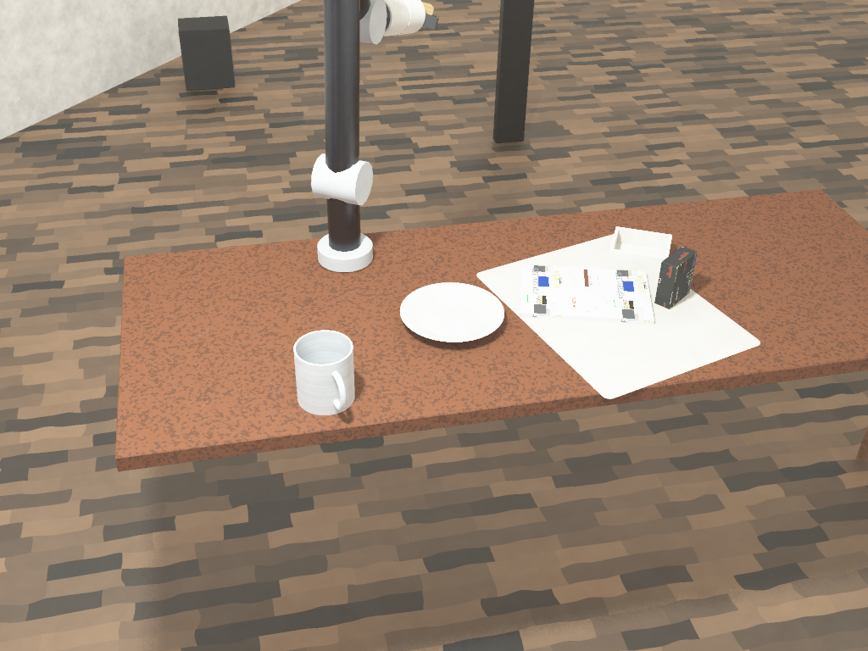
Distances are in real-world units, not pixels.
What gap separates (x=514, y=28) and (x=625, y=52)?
130.5cm

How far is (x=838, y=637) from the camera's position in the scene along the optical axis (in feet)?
7.073

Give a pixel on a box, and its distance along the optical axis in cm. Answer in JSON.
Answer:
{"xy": [676, 277], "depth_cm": 177.1}

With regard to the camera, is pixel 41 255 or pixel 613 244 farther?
pixel 41 255

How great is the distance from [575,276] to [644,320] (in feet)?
0.564

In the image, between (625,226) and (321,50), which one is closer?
(625,226)

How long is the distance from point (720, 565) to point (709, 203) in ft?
2.713

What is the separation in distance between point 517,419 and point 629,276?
0.912m

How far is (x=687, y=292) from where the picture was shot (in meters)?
1.842

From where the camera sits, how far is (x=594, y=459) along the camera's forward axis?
101.96 inches

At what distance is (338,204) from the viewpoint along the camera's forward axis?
1.828 metres

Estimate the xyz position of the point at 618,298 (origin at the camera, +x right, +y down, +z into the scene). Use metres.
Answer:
(0.330, -0.048, 1.818)

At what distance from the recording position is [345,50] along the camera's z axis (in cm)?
168.0

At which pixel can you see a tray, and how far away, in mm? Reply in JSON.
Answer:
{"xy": [639, 249], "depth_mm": 1970}

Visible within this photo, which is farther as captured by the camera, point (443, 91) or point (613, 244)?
point (443, 91)

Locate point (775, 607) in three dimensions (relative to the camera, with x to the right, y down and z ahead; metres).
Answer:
(0.745, 0.616, 2.219)

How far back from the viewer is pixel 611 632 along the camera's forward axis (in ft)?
7.074

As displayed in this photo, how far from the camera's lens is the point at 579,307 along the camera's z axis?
70.64 inches

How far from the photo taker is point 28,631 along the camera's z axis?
213.2 centimetres
